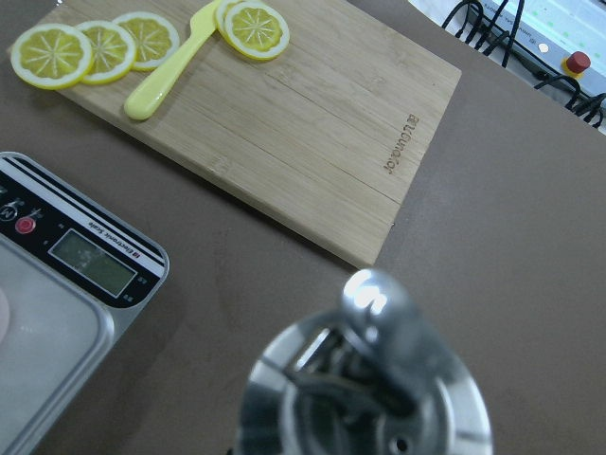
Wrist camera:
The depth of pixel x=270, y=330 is 12.8 inches.
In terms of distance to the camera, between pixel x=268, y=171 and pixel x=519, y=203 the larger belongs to pixel x=519, y=203.
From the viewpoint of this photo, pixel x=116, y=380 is 11.4 inches away.
